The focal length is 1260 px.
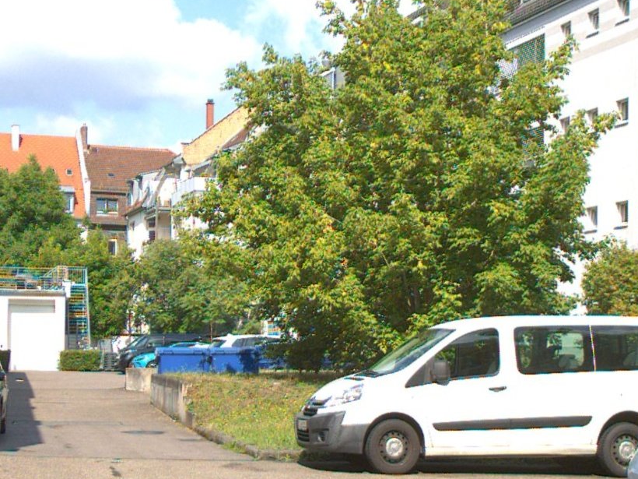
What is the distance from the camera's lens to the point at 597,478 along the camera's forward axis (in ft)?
46.8

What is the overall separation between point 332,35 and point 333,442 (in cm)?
1218

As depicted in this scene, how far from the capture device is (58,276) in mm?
76454

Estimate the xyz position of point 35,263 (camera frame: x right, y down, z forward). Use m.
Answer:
(-17.77, 1.41, 77.63)

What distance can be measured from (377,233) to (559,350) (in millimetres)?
7744

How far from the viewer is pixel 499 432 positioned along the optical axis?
16010 millimetres

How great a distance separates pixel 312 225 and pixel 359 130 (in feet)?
11.9

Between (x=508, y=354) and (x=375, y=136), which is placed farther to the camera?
(x=375, y=136)

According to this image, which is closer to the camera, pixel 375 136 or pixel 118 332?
pixel 375 136

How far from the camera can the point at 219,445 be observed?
1911 centimetres

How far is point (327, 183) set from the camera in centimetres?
2502

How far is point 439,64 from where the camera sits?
24809 mm

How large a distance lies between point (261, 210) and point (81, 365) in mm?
38880

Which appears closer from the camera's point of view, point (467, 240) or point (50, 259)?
point (467, 240)

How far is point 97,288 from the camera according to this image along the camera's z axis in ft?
255

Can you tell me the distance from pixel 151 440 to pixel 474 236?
7.28 metres

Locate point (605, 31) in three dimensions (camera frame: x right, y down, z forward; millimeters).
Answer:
(9155, -6334, 41518)

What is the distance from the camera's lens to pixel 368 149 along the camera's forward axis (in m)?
24.3

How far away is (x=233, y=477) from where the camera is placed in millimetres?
13831

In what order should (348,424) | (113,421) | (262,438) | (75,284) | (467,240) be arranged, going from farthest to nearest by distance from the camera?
(75,284), (113,421), (467,240), (262,438), (348,424)

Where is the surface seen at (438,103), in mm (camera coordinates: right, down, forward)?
(2334, -2553, 25143)

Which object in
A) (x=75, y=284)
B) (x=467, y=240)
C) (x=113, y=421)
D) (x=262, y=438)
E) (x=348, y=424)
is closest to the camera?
(x=348, y=424)

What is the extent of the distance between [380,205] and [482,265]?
3292 millimetres
